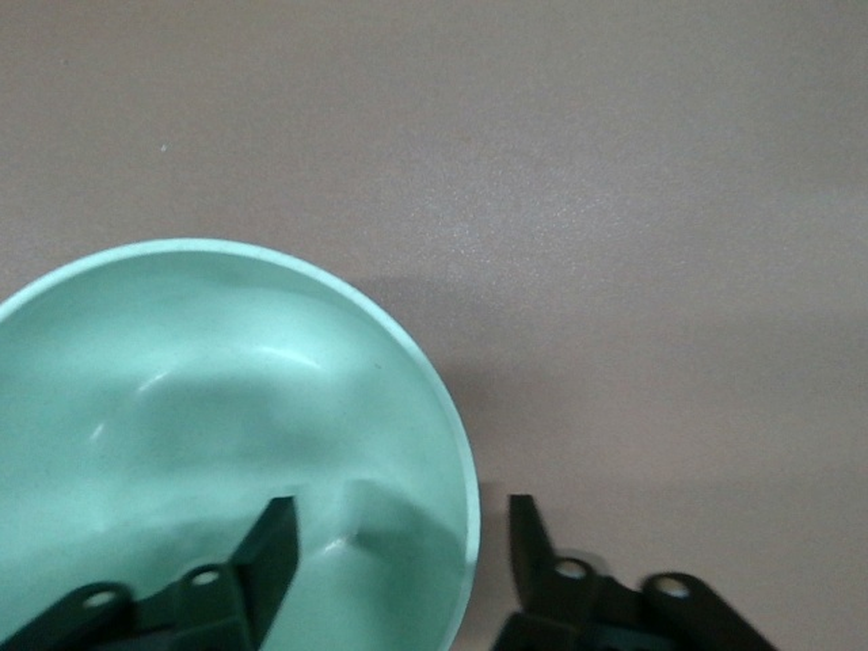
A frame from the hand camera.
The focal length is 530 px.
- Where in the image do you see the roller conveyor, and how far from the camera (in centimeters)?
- not in frame
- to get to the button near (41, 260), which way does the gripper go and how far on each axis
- not visible
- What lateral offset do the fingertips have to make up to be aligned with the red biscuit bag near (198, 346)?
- not in frame
